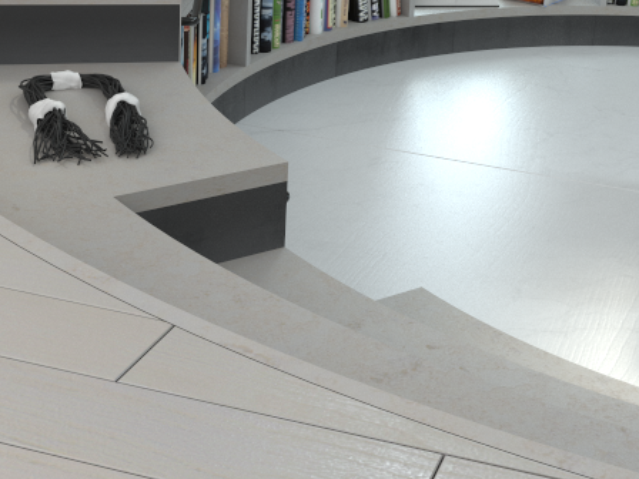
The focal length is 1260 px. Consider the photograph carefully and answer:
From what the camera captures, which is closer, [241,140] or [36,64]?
[241,140]

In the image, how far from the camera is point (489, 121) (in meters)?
4.22

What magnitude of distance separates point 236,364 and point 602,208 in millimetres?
2384

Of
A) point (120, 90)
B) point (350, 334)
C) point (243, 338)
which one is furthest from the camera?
point (120, 90)

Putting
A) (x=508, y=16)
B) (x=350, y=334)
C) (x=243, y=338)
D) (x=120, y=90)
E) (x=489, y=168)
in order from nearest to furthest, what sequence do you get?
1. (x=243, y=338)
2. (x=350, y=334)
3. (x=120, y=90)
4. (x=489, y=168)
5. (x=508, y=16)

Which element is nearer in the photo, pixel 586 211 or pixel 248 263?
pixel 248 263

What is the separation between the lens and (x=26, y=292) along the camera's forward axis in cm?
150

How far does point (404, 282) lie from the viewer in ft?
10.2

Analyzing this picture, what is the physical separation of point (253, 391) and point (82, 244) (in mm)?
778

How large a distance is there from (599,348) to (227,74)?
65.2 inches

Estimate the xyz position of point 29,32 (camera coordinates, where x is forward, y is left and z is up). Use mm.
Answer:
(2817, 629, 454)

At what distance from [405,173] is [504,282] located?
736 millimetres

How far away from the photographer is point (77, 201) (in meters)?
2.17

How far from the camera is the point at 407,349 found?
2.11m

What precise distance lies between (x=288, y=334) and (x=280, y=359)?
1.34ft

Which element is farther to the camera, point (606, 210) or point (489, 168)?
point (489, 168)

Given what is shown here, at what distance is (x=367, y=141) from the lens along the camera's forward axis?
13.1ft

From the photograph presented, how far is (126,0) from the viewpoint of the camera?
2833mm

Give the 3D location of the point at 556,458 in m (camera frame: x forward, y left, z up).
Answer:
(1.22, -0.23, -0.21)

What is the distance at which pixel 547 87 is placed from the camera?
4599 millimetres

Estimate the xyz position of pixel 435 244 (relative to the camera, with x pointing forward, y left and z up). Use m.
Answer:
(3.31, -0.30, -0.01)

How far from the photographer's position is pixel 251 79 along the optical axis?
413 centimetres

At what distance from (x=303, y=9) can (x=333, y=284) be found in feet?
7.21
